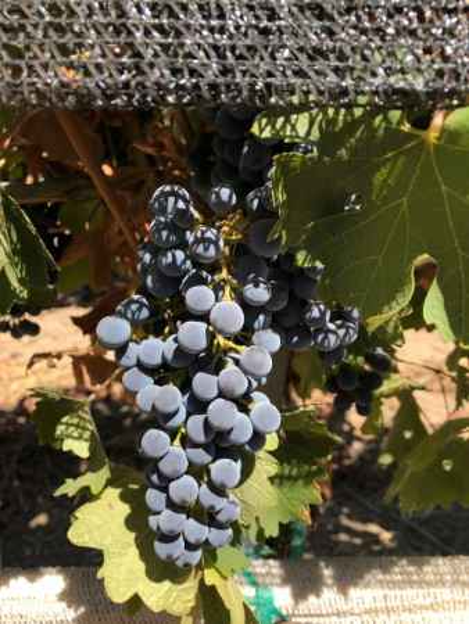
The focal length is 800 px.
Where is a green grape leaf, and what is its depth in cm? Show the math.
Position in the image: (132, 548)
Endpoints: (97, 495), (175, 614)
Span in the image = sqrt((175 - 97)^2 + (614 - 495)^2) = 142 px
Actual span ≈ 6.0 cm
Depth = focal length * actual span / span in the image = 800 * 6.0 / 142 = 33.8 cm
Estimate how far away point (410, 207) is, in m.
0.287
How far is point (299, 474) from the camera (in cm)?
38.8
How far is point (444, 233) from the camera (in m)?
0.287
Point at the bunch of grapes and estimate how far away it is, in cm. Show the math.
Position in the image: (214, 339)
Endpoints: (185, 563), (243, 118)
Span in the image = sqrt((243 - 185)^2 + (563 - 118)^2) = 449 px
Actual span ≈ 16.8 cm
Depth = focal length * actual span / span in the image = 800 * 16.8 / 449 = 29.9 cm
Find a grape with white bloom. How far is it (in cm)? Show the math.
Position in the image: (262, 239)
Endpoints: (258, 221), (269, 257)
Span in the image = sqrt((269 - 258)^2 + (257 - 221)^2) = 38 px
Actual span ≈ 1.4 cm
Depth = focal length * actual span / span in the image = 800 * 1.4 / 38 = 29.5 cm
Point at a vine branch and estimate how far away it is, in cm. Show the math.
Position in the image: (97, 175)
Endpoints: (61, 108), (138, 247)
Span in the image = sqrt((138 - 61)^2 + (247 - 108)^2) = 159 px
Actual span ≈ 6.9 cm
Depth = focal length * actual span / span in the image = 800 * 6.9 / 159 = 34.7 cm
